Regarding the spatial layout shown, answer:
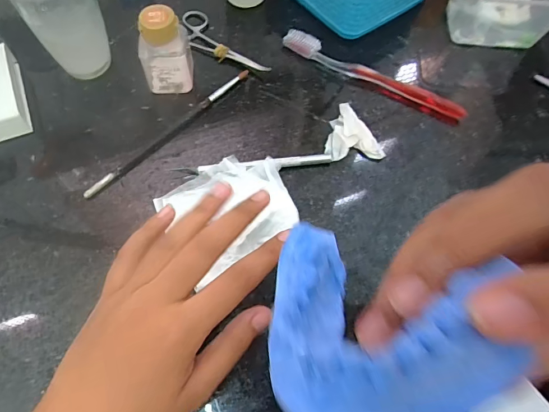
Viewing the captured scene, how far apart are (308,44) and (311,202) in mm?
172

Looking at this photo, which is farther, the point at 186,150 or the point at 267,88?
the point at 267,88

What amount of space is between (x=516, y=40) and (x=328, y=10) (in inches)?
7.90

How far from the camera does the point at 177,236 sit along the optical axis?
0.20 m

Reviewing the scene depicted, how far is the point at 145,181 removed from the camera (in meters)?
0.32

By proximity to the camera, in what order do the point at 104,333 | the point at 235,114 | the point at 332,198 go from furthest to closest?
the point at 235,114, the point at 332,198, the point at 104,333

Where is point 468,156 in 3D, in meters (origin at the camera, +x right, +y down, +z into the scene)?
(0.175, -0.044, 0.349)

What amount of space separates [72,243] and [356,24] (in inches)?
13.15

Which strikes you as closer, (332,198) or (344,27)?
(332,198)

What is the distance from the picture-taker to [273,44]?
1.294ft

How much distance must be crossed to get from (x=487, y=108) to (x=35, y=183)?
0.42 metres

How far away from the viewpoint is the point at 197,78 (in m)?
0.37

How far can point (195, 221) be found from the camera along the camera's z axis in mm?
209

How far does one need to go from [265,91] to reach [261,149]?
6.7 centimetres

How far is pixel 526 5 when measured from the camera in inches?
15.91

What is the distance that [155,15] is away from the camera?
11.87 inches

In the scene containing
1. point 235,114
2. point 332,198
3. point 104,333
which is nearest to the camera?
point 104,333

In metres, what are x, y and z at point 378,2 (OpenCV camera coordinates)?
(0.099, -0.195, 0.365)

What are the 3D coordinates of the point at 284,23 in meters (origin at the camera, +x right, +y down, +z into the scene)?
(0.010, -0.200, 0.412)

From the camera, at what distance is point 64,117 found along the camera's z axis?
13.49 inches

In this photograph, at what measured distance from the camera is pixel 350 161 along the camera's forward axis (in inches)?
13.27

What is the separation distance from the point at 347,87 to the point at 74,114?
264mm
